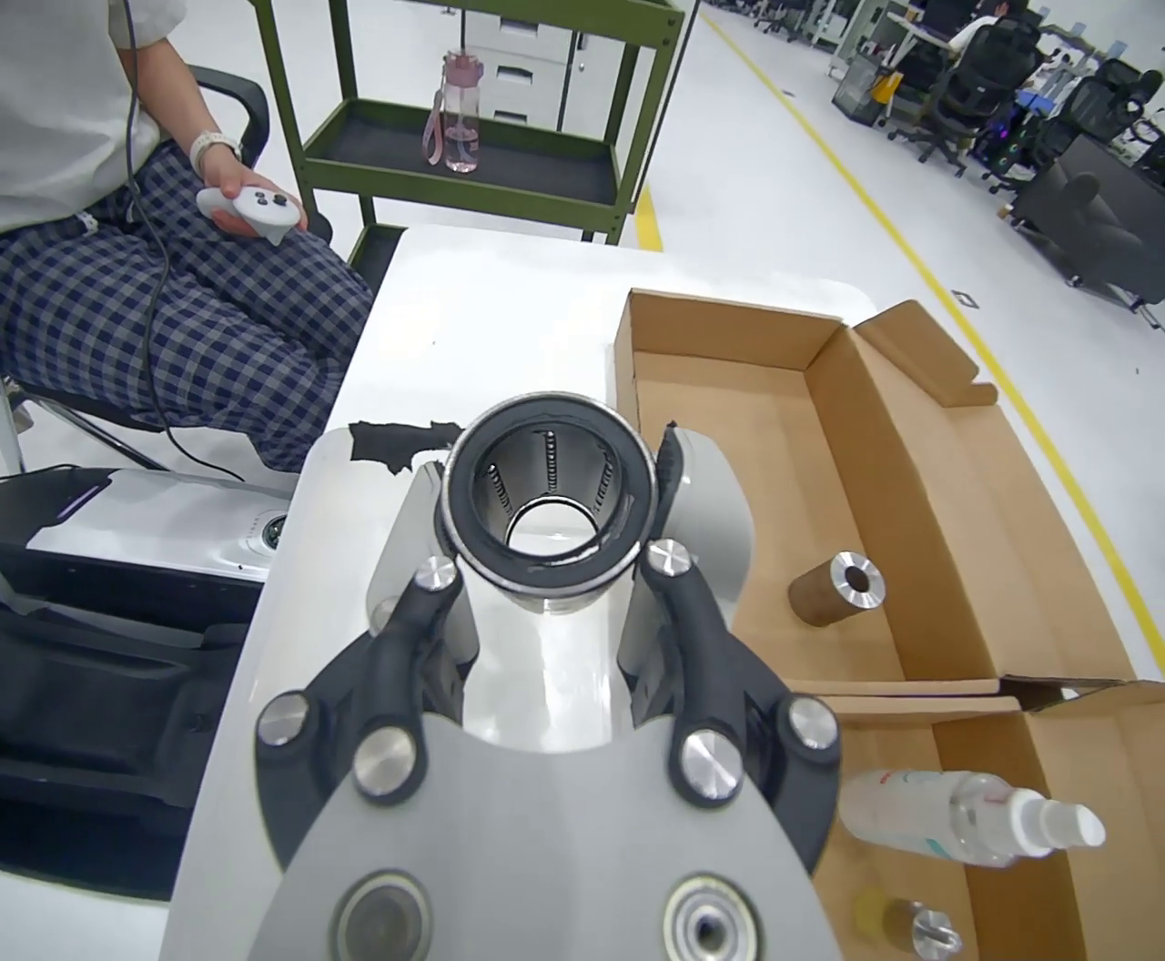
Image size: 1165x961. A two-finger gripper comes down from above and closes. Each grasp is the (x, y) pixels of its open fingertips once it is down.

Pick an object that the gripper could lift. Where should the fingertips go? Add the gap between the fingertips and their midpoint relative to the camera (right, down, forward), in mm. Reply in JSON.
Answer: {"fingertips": [[806, 552], [853, 633]], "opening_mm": 61, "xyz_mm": [187, 90, 300]}

